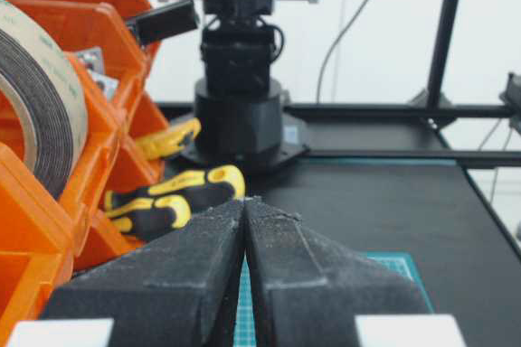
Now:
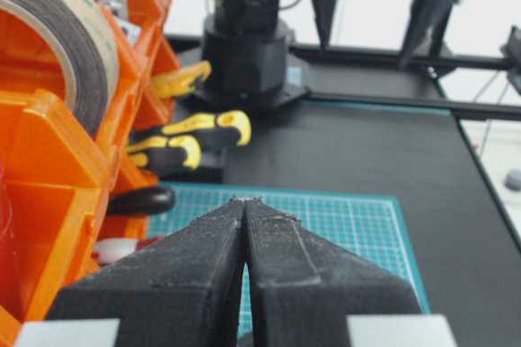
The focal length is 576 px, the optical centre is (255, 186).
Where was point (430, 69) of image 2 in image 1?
[430, 120]
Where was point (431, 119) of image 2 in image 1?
[437, 170]
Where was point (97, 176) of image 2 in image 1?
[58, 238]
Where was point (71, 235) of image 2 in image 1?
[21, 311]
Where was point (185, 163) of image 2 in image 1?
[174, 224]
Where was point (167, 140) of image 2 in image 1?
[153, 201]
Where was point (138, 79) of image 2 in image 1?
[114, 133]
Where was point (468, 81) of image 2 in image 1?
[470, 131]
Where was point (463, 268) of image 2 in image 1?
[490, 327]
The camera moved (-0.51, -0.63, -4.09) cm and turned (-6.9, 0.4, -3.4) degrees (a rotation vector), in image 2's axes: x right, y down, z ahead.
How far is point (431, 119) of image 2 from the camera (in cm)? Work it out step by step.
In image 1: (437, 170)
Lens distortion: small
With the camera's turn undone = (437, 170) rotated by (6.9, -0.4, 3.4) degrees = (437, 111)
Shift in y = 111 - 119 = -8 px, too small to triangulate
Estimated depth ≈ 81.6 cm
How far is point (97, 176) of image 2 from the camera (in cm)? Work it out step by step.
In image 1: (58, 238)
Lens distortion: small
With the camera's turn undone = (58, 238) rotated by (6.9, -0.4, 3.4) degrees = (53, 157)
Shift in x = 53 - 97 = -44 px
Pixels from centre = 53 - 255 = -202 px
Depth = (focal length · move right - pixels from centre · move ahead) / shift = (576 · (-0.51) - (-202) · (-4.09)) / (-44) = (-293.76 - 826.18) / (-44) = -1119.94 / (-44) = 25.5 cm
